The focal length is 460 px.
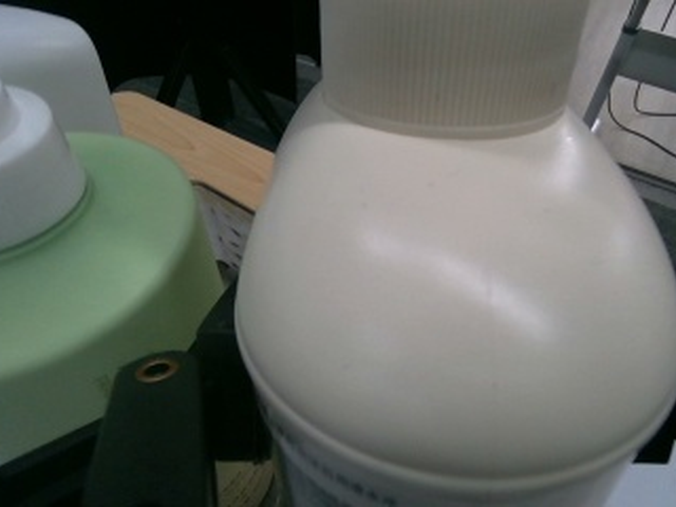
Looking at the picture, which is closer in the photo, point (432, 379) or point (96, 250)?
point (432, 379)

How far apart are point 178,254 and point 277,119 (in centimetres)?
141.9

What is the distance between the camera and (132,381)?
70 millimetres

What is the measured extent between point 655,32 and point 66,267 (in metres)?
1.543

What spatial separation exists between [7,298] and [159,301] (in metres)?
0.027

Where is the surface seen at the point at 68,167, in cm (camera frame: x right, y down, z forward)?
(-5.7, -1.8, 10.3)

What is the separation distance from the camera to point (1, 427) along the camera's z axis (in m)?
0.100

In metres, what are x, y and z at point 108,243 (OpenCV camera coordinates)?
(-0.050, -0.002, 0.106)

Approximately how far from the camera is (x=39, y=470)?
6.8 centimetres

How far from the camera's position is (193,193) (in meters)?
0.124

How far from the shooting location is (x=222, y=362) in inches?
3.05

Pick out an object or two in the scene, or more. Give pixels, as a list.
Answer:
- cream pump bottle [463, 307]

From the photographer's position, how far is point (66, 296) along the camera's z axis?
0.322 ft

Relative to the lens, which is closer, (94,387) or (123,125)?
(94,387)

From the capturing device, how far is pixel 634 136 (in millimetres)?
1497

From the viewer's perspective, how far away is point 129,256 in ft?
0.347

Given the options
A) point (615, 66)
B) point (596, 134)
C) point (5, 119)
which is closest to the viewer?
point (5, 119)
